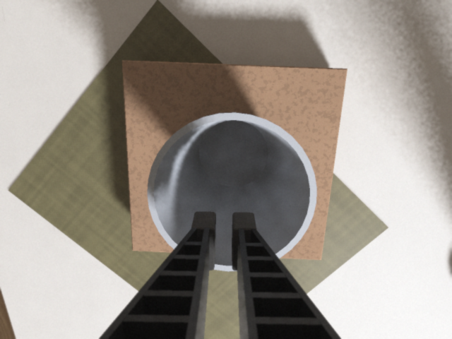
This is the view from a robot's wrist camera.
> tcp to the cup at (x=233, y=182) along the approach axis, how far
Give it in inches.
Counting only the direction the gripper points, the cup at (x=233, y=182) is ahead of the jaw tips by 3.3 in.
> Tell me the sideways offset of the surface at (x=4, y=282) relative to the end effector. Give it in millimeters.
Measured left/right from the fingertips, the surface at (x=4, y=282) sits 214 mm left.
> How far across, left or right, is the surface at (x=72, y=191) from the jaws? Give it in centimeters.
The arm's lateral step to align the jaws with the surface at (x=72, y=191) is 13.4 cm left.
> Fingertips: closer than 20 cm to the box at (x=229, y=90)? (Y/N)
Y
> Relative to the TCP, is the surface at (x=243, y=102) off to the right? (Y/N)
Y
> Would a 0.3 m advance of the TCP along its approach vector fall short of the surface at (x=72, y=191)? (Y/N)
N
